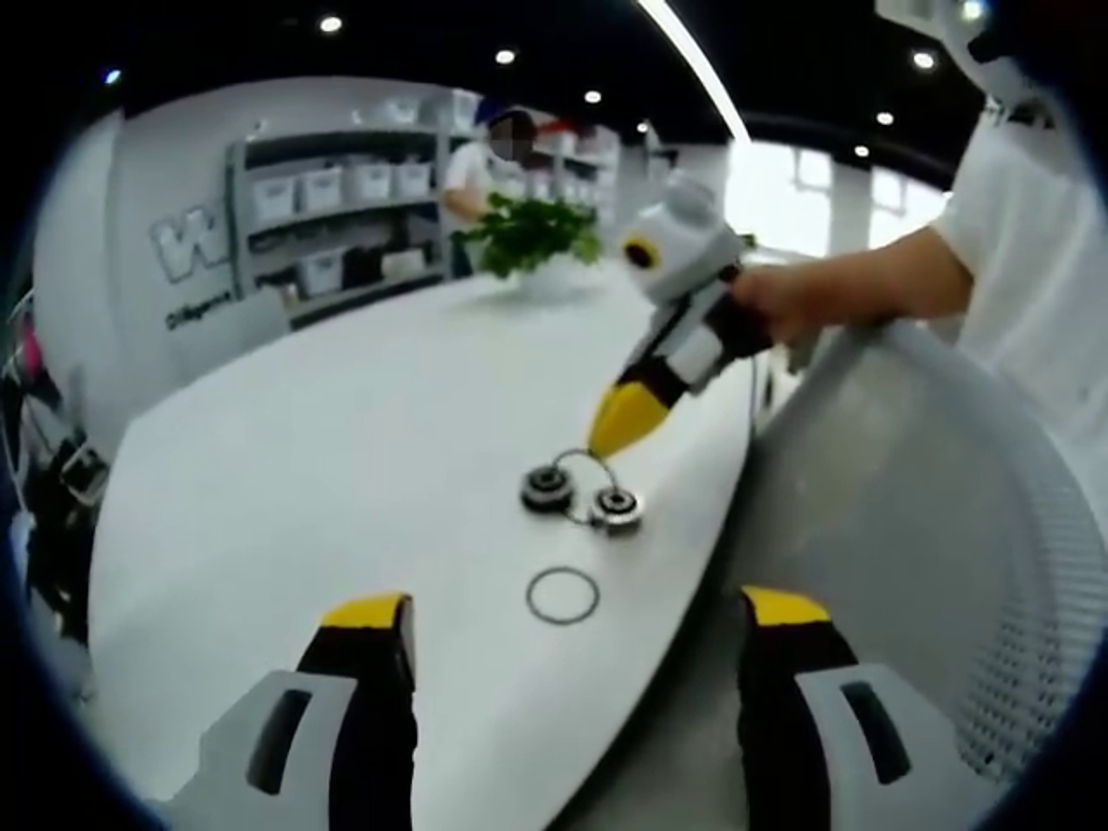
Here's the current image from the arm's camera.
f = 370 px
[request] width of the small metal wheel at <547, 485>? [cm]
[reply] 3.9 cm.
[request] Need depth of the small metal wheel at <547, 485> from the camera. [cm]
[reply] 27.8 cm.
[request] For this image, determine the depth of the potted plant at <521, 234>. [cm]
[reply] 81.0 cm.
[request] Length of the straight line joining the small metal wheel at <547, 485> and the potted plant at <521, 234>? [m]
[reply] 0.746 m.
